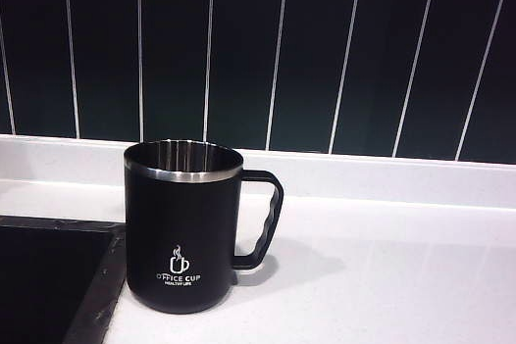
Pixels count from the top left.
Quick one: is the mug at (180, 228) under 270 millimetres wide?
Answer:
yes
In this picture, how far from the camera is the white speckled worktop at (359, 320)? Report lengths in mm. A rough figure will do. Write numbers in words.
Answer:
three hundred thirty-three millimetres
